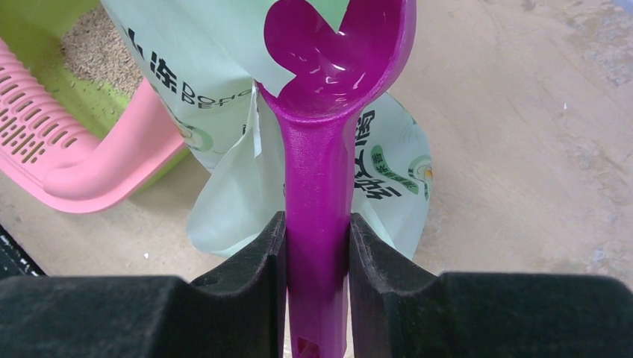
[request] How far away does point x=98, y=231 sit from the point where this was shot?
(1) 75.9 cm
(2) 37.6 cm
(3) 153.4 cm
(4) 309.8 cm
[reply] (2)
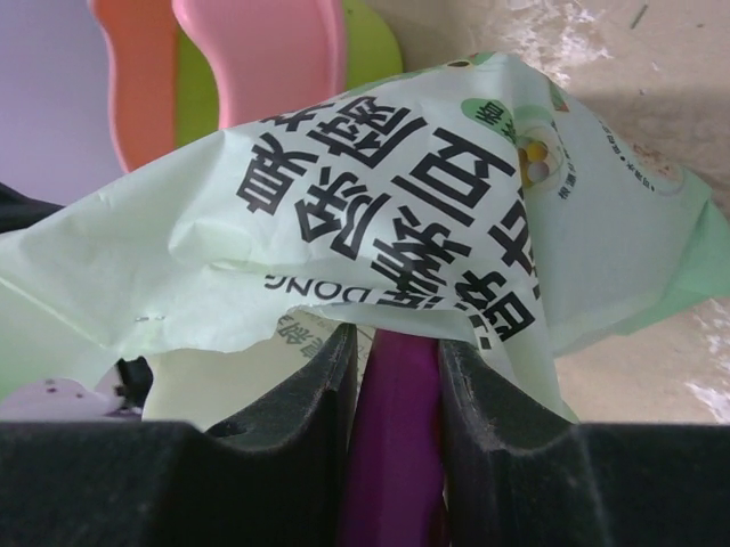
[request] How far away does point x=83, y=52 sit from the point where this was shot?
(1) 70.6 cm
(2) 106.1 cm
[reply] (1)
